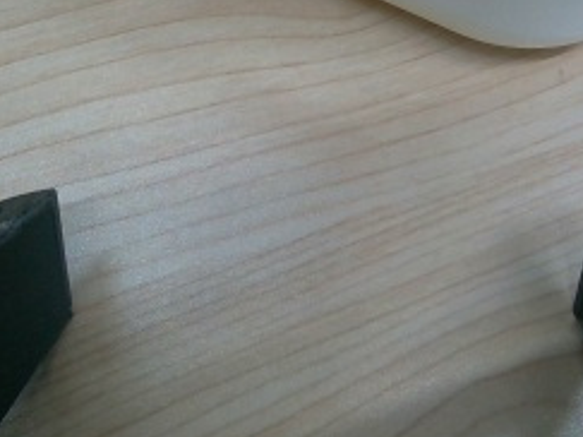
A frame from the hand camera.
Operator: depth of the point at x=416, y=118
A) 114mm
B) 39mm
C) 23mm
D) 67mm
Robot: A)
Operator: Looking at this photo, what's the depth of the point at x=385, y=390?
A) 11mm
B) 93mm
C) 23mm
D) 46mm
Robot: B)
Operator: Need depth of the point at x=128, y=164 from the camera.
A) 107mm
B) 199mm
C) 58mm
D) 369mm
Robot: A)
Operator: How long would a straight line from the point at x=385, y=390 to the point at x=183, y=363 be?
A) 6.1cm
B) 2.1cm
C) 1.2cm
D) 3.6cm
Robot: D)
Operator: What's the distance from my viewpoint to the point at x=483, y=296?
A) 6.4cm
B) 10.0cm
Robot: B)
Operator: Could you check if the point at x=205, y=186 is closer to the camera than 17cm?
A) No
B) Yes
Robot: B)
